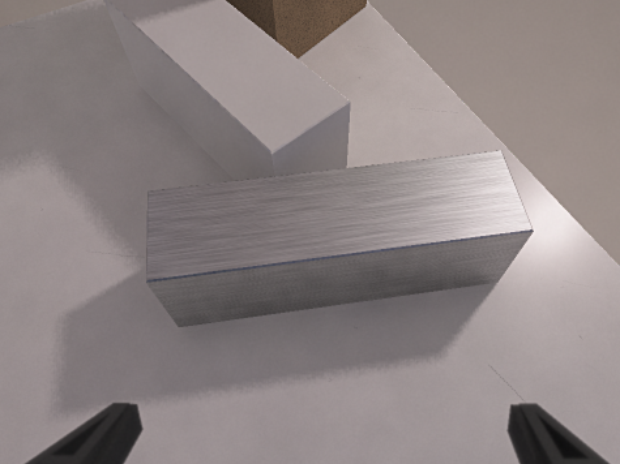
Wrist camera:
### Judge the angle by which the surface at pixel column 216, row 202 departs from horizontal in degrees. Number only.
0

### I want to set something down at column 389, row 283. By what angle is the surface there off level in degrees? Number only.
90

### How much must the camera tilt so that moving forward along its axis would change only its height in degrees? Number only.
31

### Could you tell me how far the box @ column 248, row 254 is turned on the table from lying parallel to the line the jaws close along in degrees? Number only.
10

